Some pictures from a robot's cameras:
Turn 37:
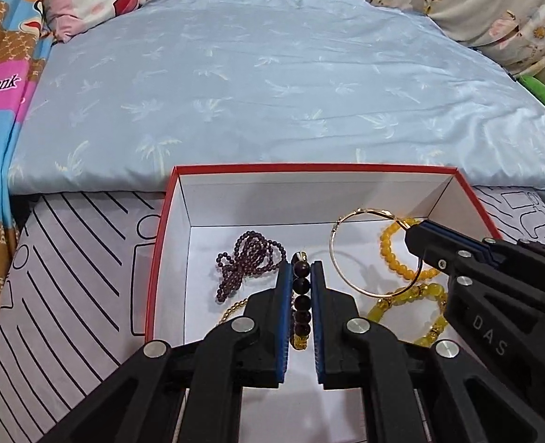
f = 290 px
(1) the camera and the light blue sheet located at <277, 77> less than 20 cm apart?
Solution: Nope.
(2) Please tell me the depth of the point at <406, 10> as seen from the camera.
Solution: ~73.9 cm.
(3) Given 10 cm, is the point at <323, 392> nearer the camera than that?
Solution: Nope.
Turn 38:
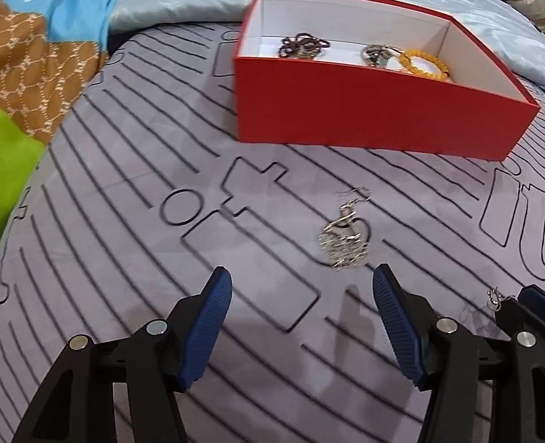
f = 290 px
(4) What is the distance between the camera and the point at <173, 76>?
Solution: ~23.1 cm.
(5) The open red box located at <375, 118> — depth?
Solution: ~16.5 cm.
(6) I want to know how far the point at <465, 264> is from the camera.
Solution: ~14.7 cm.
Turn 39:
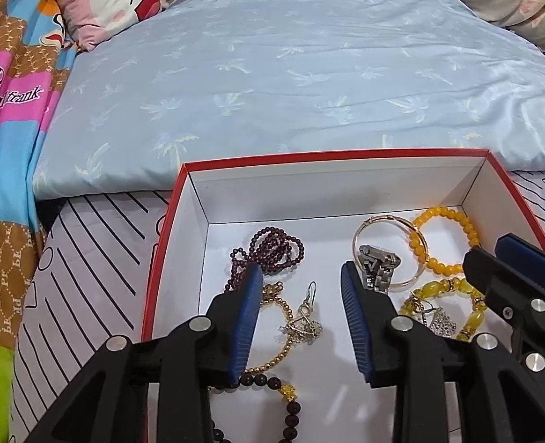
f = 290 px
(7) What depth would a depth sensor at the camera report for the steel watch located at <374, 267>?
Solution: ~17.9 cm.
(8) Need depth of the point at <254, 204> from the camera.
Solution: ~21.0 cm.
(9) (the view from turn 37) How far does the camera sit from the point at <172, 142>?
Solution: ~23.9 cm.
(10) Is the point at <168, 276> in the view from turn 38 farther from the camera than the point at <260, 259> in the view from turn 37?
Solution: Nope.
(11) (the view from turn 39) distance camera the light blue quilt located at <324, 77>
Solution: ~29.8 cm.
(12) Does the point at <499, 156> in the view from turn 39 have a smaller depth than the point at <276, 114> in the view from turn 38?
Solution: Nope.
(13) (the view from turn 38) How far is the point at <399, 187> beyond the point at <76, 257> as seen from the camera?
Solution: ~3.0 cm.
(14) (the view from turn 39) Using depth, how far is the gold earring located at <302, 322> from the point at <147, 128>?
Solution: ~22.4 cm.
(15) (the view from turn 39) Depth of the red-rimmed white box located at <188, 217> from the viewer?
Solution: ~18.5 cm.
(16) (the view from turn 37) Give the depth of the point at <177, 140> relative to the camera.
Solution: ~24.2 cm.
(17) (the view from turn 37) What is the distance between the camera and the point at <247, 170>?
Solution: ~19.3 cm.
